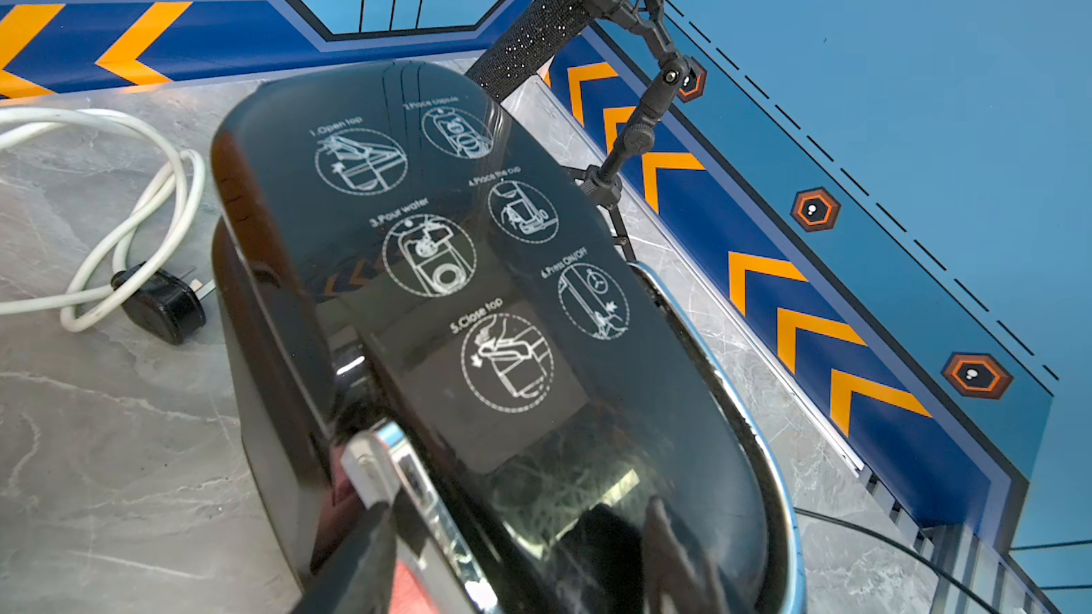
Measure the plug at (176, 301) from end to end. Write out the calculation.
Actual size ≈ 4.0 cm
Edges: (146, 330), (193, 285)
Size in pixels = sqrt((193 - 146)^2 + (330 - 285)^2) = 65 px
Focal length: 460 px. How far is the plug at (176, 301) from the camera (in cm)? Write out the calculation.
Distance from the camera = focal length * actual size / size in pixels = 460 * 4.0 / 65 = 28.3 cm
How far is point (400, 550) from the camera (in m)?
0.09
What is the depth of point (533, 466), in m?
0.10
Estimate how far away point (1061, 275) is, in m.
0.37
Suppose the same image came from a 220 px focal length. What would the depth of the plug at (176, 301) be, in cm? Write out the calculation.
Distance from the camera = focal length * actual size / size in pixels = 220 * 4.0 / 65 = 13.5 cm
